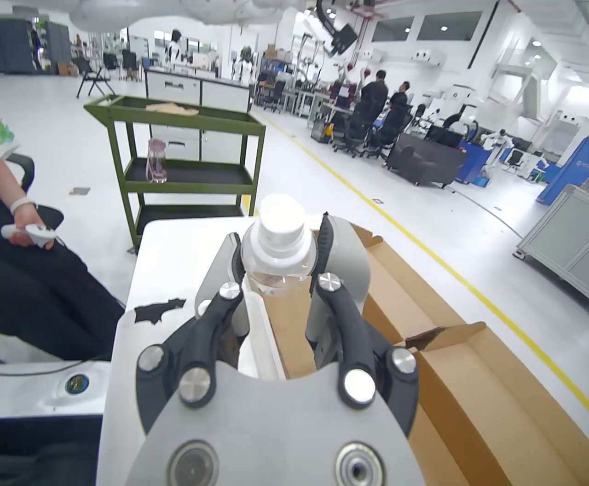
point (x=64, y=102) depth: 323 centimetres.
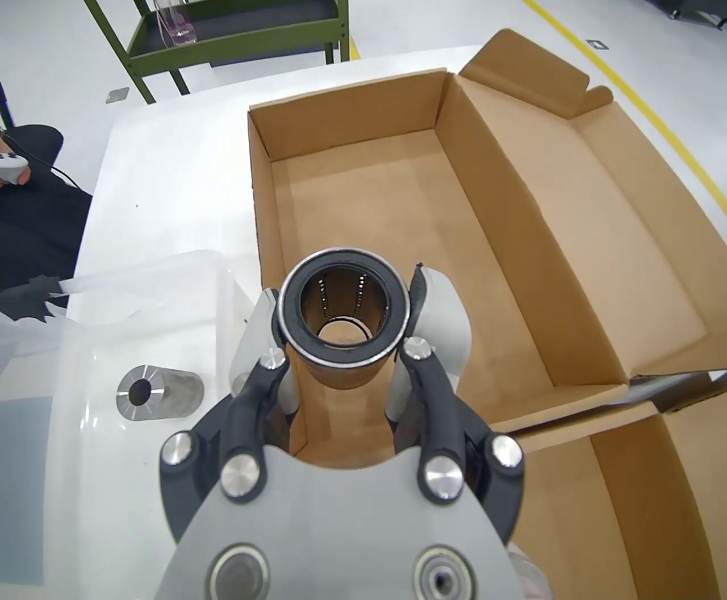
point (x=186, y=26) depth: 76 centimetres.
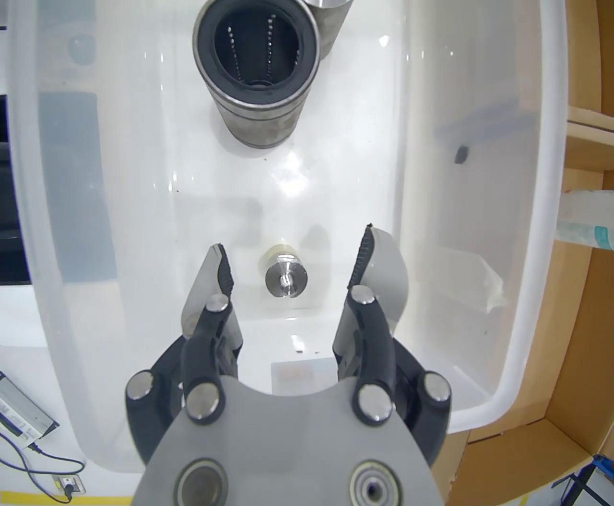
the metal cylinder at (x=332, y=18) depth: 11 centimetres.
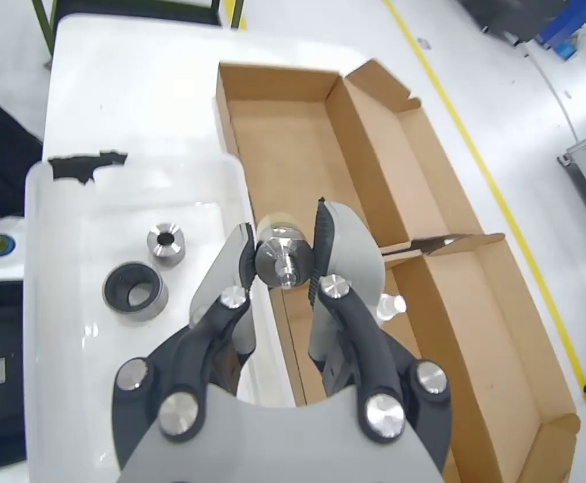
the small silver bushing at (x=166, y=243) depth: 31 centimetres.
